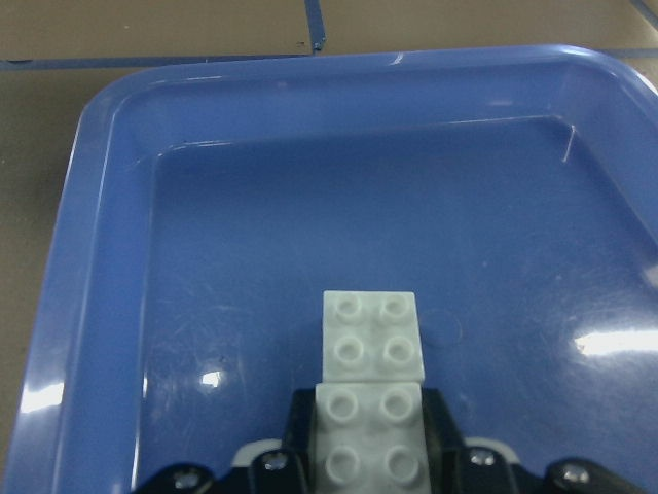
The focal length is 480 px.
1. What is the depth value of point x=593, y=301? Answer in cm.
~19.4 cm.
2. Guess how far point x=320, y=289 is from the lens. Answer in cm.
~19.3 cm.
3. how far away is point x=419, y=102 from the camera in this shot
Answer in cm.
~24.8 cm.
4. Along the viewing direction, how far away is point x=617, y=31? Answer in cm.
~32.4 cm.
5. How far does point x=278, y=38 lie from the point of view of this shot? Answer in cm.
~30.2 cm.
6. Along the viewing direction, how far away is point x=554, y=35? Answer in cm.
~31.7 cm.
7. how far between point x=278, y=38 and point x=74, y=26
Answer in cm.
~13.0 cm.
8. Along the viewing direction, how far away is point x=74, y=26? Answer in cm.
~30.3 cm.
